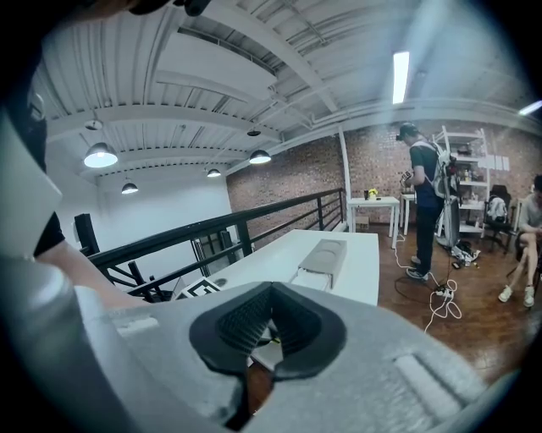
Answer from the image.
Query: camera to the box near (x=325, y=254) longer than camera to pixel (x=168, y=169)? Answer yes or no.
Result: no
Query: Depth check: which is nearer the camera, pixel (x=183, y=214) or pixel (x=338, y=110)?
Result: Pixel (x=338, y=110), I think.
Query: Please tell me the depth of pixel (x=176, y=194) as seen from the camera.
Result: About 4.08 m from the camera.
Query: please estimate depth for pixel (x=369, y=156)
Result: It's about 2.23 m away.
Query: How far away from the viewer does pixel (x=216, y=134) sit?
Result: I'd estimate 2.78 m.
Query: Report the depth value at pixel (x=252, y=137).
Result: About 3.35 m.
